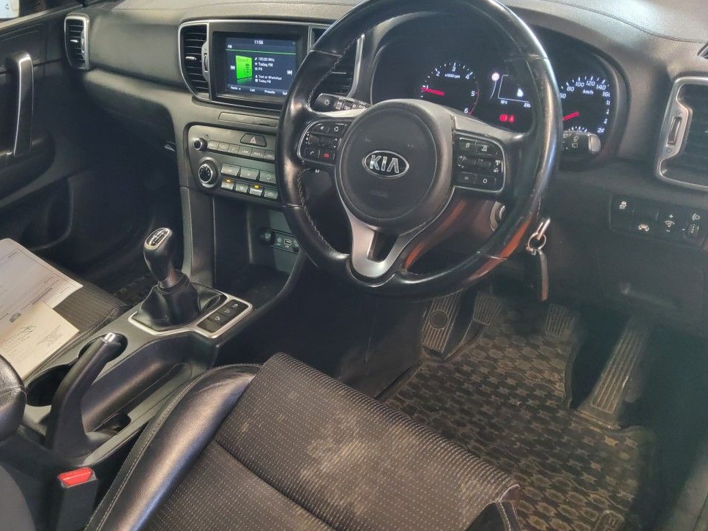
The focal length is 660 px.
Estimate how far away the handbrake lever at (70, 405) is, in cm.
91.0
